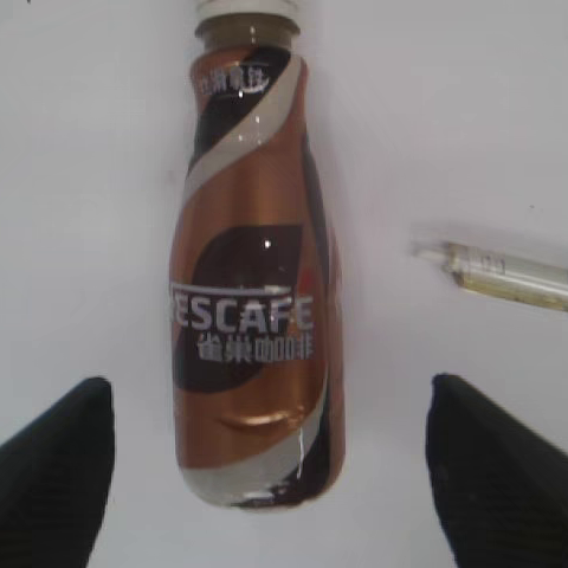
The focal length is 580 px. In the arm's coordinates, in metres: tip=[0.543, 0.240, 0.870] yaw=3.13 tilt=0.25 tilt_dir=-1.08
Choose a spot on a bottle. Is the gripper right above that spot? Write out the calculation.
Bottle: pixel (255, 269)
Where the gripper would land: (290, 344)
Offset right in the image ~ -0.011 m
Offset up in the image ~ 0.023 m
Image right, in the arm's axes = (cos(yaw), sin(yaw)) = (cos(3.13), sin(3.13)) = (-1.000, 0.012)
Image up, in the arm's axes = (-sin(yaw), cos(yaw)) = (-0.012, -1.000)
Move = offset right * image right + offset up * image up = -0.011 * (-1.000, 0.012) + 0.023 * (-0.012, -1.000) = (0.011, -0.023) m
Target = tip + move = (0.543, 0.240) + (0.011, -0.023) = (0.554, 0.217) m
Distance to move = sqrt(0.011**2 + (-0.023)**2) = 0.025 m
Lined up (within 0.02 m)? 0.025 >= 0.02, so no
